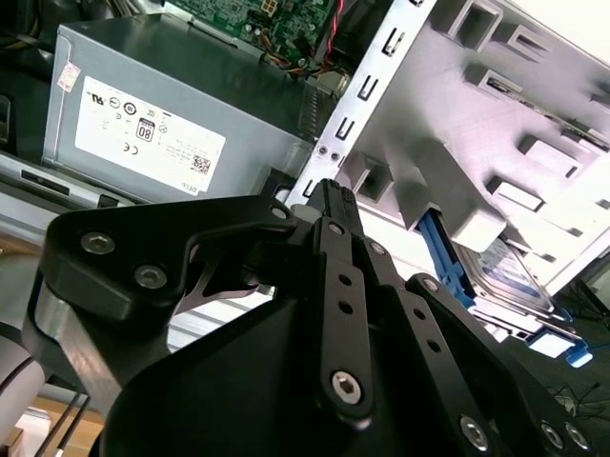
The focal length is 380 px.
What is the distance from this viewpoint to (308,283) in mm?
100

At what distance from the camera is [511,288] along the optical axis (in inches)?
11.54

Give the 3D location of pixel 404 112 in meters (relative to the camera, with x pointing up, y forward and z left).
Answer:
(0.105, 0.346, -0.092)

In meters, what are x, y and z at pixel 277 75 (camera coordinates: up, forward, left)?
(0.124, 0.309, 0.022)

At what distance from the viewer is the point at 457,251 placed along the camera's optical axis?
11.88 inches

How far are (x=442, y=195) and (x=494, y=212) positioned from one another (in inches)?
2.15

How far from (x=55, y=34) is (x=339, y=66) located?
0.895 feet

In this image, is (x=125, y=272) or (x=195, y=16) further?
(x=195, y=16)

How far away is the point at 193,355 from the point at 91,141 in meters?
0.19

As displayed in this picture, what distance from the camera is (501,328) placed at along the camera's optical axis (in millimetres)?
282

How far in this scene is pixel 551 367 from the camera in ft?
5.48

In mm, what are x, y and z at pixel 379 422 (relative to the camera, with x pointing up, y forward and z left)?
(-35, 67, -14)

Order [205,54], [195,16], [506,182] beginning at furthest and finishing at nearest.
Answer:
[506,182], [195,16], [205,54]

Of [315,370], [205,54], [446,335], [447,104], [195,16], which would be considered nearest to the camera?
[315,370]

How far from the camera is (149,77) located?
0.628 ft

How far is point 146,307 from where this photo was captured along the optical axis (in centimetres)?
6.9

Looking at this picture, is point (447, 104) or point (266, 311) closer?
point (266, 311)

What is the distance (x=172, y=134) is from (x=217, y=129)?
0.03 m

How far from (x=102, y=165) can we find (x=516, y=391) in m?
0.22

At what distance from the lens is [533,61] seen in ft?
1.01

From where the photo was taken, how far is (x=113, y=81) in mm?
193

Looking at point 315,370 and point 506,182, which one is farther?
point 506,182
